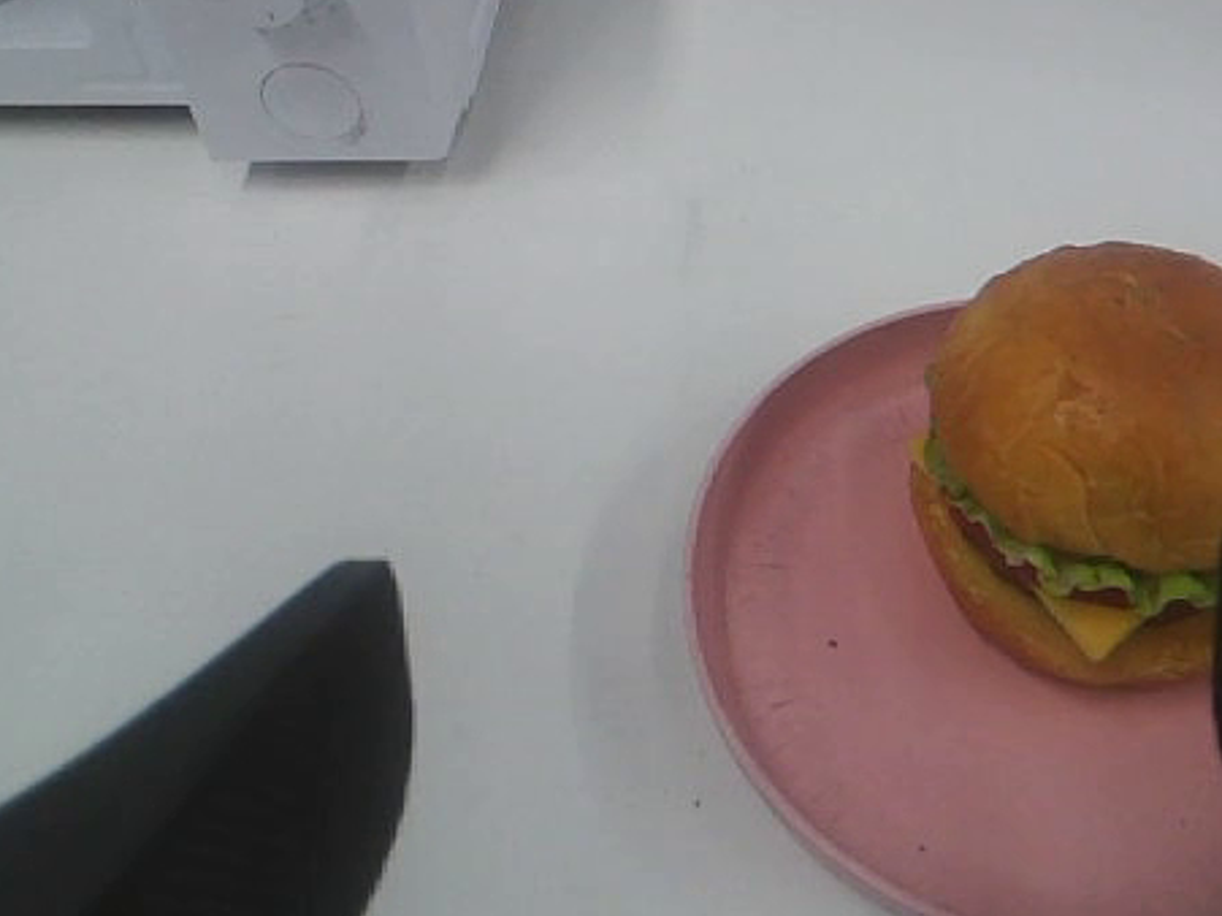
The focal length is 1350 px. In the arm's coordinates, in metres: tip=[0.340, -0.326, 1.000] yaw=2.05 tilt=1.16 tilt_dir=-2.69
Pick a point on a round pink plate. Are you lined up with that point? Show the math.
Round pink plate: at (849, 687)
Going straight down, the gripper lands: below the picture
Error right in the picture ≈ 0.031 m
Error up in the picture ≈ 0.138 m
Picture right, in the arm's axes = (cos(yaw), sin(yaw)) = (cos(2.05), sin(2.05)) = (-0.461, 0.887)
Picture up, in the arm's axes = (-sin(yaw), cos(yaw)) = (-0.887, -0.461)
Move = error right · picture right + error up · picture up = 0.031 · (-0.461, 0.887) + 0.138 · (-0.887, -0.461) = (-0.137, -0.036) m
New position = tip + move = (0.340, -0.326) + (-0.137, -0.036) = (0.203, -0.362) m
Length of the move = √((-0.137)² + (-0.036)²) = 0.142 m
Lined up (within 0.02 m)? 0.142 ≥ 0.02, so no
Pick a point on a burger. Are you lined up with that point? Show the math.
Burger: at (1125, 462)
Going straight down, the gripper lands: below the picture
Error right in the picture ≈ 0.090 m
Error up in the picture ≈ 0.150 m
Picture right, in the arm's axes = (cos(yaw), sin(yaw)) = (cos(2.05), sin(2.05)) = (-0.461, 0.887)
Picture up, in the arm's axes = (-sin(yaw), cos(yaw)) = (-0.887, -0.461)
Move = error right · picture right + error up · picture up = 0.090 · (-0.461, 0.887) + 0.150 · (-0.887, -0.461) = (-0.175, 0.011) m
New position = tip + move = (0.340, -0.326) + (-0.175, 0.011) = (0.165, -0.315) m
Length of the move = √((-0.175)² + 0.011²) = 0.175 m
Lined up (within 0.02 m)? 0.175 ≥ 0.02, so no
